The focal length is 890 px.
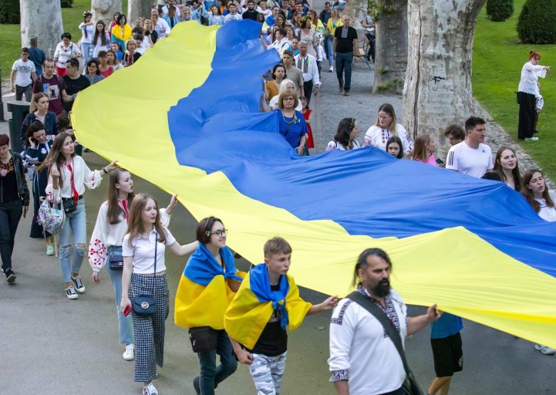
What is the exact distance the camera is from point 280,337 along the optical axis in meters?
6.21

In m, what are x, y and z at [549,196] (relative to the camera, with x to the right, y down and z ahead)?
(2.74, -0.01, 8.92)

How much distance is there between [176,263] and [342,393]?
5.76 metres

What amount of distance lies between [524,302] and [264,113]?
6.67m

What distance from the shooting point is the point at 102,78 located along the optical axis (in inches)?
631

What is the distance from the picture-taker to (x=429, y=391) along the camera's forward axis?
7.11 meters

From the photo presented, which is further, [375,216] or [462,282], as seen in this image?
[375,216]

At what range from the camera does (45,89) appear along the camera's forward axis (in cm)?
1418

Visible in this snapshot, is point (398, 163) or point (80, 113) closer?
point (398, 163)

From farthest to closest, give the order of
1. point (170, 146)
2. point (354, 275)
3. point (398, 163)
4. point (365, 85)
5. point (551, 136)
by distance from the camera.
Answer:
point (365, 85)
point (551, 136)
point (170, 146)
point (398, 163)
point (354, 275)

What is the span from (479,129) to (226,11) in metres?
22.3

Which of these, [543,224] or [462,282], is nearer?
[462,282]

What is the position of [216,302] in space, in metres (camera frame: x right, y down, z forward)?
(-0.47, 0.79, 6.71)

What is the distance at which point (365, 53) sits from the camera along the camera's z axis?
30.1 m

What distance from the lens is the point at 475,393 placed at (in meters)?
7.48

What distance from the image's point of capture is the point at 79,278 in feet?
32.5

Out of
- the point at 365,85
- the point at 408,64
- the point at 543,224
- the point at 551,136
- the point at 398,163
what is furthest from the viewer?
the point at 365,85

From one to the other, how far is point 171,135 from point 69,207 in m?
3.01

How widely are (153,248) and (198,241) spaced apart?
63 centimetres

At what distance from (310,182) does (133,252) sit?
3044 millimetres

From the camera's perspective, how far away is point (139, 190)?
45.1ft

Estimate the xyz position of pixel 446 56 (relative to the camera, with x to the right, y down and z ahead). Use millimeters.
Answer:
(2754, -2295, 14445)

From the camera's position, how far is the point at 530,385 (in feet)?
25.0
